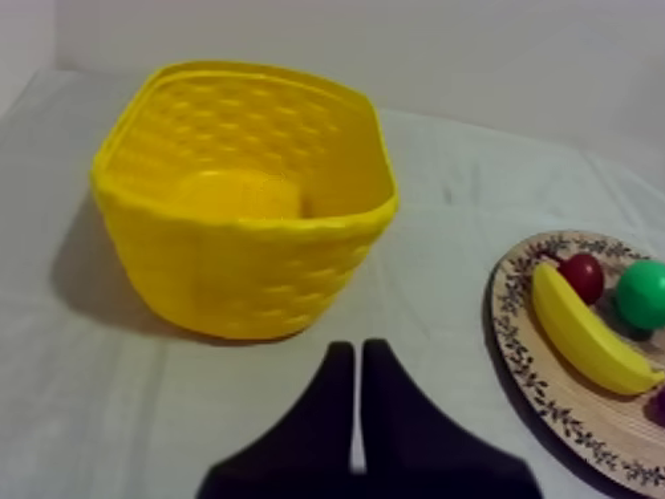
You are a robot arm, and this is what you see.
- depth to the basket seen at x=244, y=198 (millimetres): 467
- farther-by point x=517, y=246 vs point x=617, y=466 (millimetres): 179
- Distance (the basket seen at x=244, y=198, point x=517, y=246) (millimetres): 263
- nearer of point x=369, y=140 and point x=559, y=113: point x=369, y=140
